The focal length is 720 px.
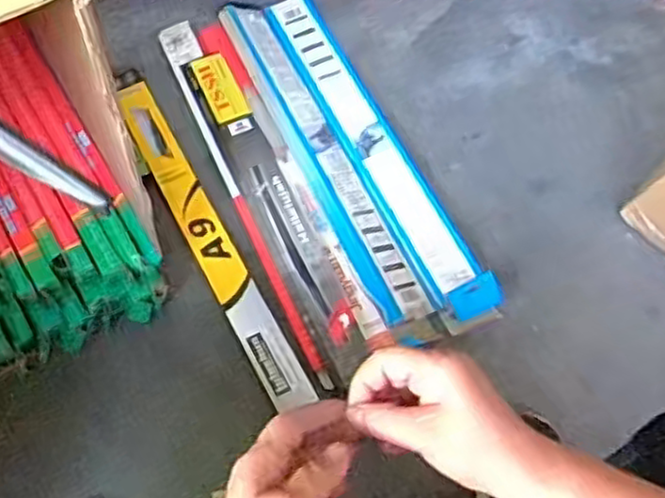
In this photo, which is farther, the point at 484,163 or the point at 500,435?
the point at 484,163

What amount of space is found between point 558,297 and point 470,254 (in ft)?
0.391

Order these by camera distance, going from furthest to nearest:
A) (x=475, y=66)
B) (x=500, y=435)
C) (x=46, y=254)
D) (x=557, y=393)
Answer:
(x=475, y=66) > (x=557, y=393) > (x=46, y=254) > (x=500, y=435)

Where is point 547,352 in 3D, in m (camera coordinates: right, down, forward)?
(0.258, 0.128, 0.954)

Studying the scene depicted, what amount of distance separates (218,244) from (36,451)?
13.29 inches

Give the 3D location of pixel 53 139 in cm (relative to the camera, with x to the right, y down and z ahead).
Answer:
(-34.8, -13.7, 85.8)

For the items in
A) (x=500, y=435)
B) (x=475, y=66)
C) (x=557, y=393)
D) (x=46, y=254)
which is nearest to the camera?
(x=500, y=435)

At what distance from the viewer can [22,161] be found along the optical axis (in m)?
0.382

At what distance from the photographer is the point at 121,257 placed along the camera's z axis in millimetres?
810

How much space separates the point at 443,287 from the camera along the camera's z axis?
36.81 inches

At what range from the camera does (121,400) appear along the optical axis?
0.871m

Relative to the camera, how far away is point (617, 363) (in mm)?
943

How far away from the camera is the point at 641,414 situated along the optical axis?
0.921 m

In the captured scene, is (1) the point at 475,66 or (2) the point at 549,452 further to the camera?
(1) the point at 475,66

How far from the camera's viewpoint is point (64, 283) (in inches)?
32.20

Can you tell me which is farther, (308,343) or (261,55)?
(261,55)

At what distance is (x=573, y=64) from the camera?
1126 millimetres

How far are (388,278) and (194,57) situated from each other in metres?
0.427

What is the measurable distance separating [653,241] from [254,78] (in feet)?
1.841

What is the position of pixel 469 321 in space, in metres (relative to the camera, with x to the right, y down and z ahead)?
(0.163, 0.089, 0.934)

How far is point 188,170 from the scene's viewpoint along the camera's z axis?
962 millimetres

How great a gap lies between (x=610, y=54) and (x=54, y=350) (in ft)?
2.926

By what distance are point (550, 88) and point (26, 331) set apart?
0.800 meters
